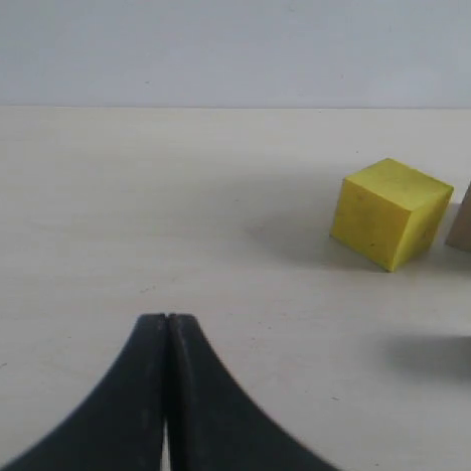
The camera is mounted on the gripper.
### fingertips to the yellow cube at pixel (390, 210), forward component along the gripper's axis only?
10.0 in

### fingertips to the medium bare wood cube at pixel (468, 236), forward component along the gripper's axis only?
11.4 in

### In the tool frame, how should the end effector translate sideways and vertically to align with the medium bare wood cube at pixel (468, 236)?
right 9.9 in and down 3.5 in

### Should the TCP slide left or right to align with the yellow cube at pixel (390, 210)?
right

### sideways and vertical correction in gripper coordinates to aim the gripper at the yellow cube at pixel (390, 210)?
right 6.6 in and down 2.1 in

